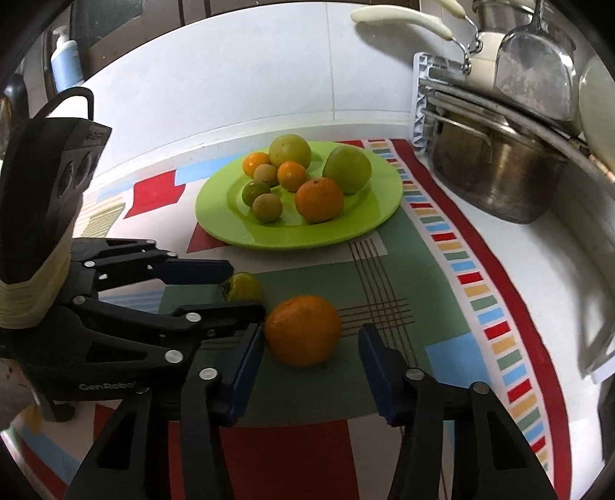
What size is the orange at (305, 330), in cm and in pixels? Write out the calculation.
True size ≈ 3.9 cm
Edge pixels: (268, 345), (339, 317)
Size in pixels = √((339 − 268)² + (345 − 317)²) = 76 px
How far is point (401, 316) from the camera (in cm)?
14.6
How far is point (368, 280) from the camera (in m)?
0.168
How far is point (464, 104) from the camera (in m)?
0.160
